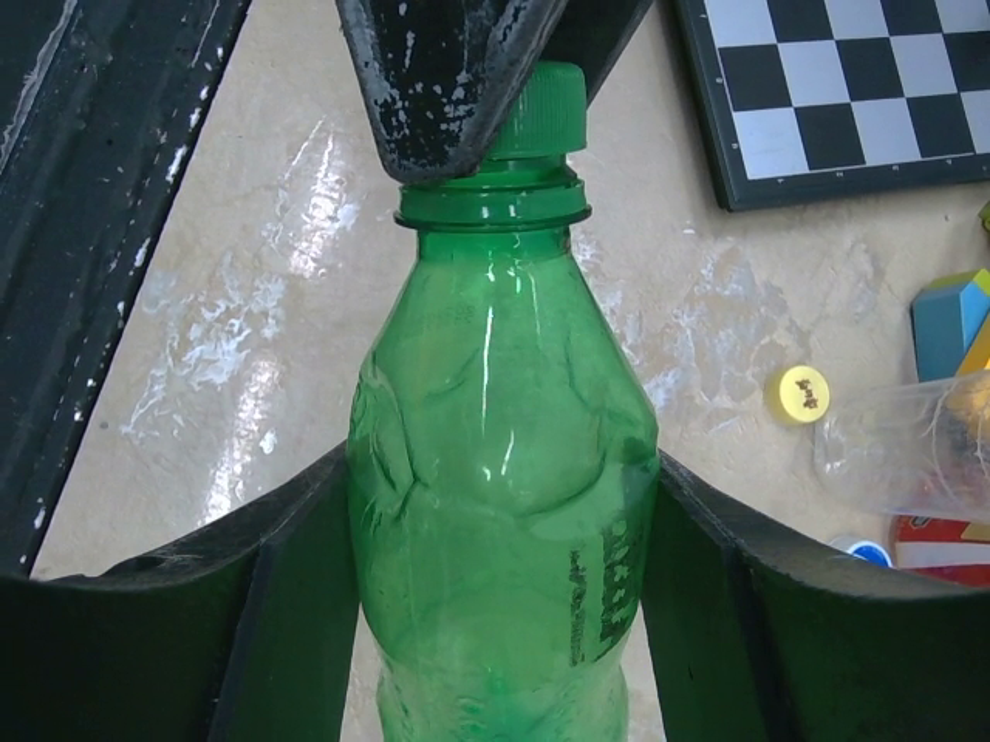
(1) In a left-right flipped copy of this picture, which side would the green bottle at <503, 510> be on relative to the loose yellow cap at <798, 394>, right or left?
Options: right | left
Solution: right
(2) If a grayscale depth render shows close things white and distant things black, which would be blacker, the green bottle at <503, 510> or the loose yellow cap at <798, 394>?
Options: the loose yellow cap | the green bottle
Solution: the loose yellow cap
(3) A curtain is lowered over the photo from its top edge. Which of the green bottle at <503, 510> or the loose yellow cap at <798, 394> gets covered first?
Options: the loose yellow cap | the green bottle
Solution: the loose yellow cap
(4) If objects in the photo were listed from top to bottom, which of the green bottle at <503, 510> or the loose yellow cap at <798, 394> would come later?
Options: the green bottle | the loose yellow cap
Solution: the green bottle
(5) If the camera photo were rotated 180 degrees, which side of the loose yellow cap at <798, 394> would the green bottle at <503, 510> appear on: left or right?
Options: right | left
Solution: right
